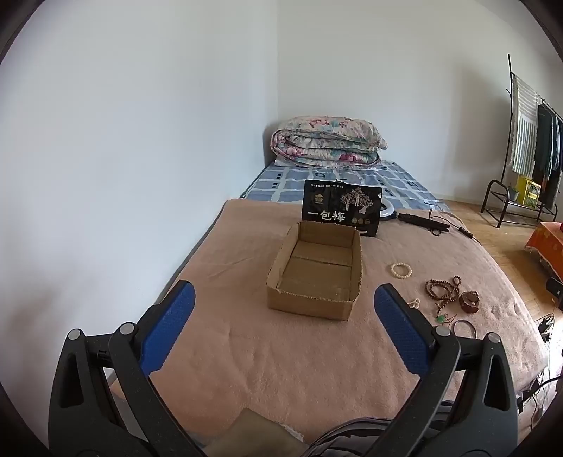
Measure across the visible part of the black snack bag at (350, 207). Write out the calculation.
Actual span ≈ 23.6 cm
Edges: (302, 201), (380, 212)
Span in the image = √((380 − 302)² + (212 − 201)²) = 79 px
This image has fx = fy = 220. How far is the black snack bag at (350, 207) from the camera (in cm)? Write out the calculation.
Distance from the camera = focal length × actual span ÷ span in the image = 220 × 23.6 ÷ 79 = 65.7 cm
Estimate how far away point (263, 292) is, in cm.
43.9
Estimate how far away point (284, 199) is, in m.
0.898
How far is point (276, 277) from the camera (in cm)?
44.1
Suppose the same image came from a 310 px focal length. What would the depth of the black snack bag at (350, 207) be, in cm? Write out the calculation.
Distance from the camera = focal length × actual span ÷ span in the image = 310 × 23.6 ÷ 79 = 92.6 cm
